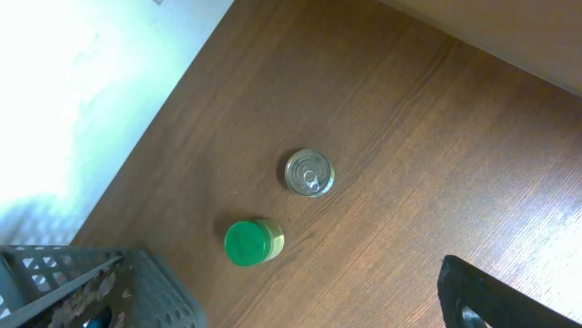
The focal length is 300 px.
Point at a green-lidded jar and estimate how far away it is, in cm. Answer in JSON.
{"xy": [255, 238], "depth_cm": 42.2}
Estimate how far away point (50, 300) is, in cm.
6.6
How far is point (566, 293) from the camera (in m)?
0.366
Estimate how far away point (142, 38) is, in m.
0.511
